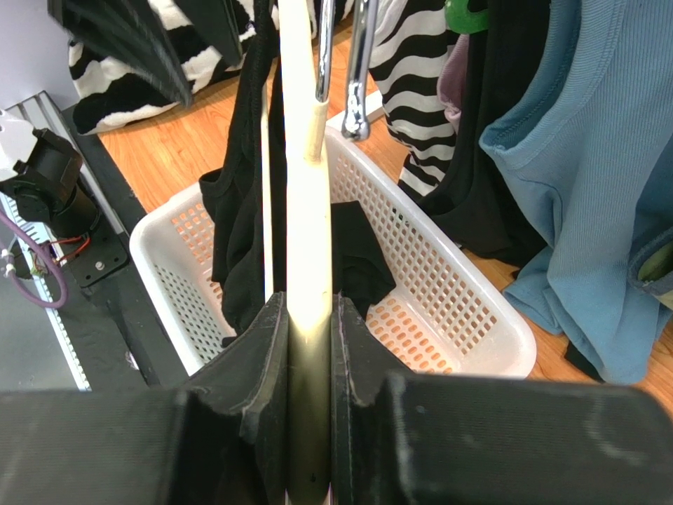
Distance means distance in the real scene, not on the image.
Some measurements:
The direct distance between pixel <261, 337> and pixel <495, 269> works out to 0.479 meters.
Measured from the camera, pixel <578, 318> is 0.443 meters away.
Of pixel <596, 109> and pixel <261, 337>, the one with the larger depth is pixel <596, 109>.
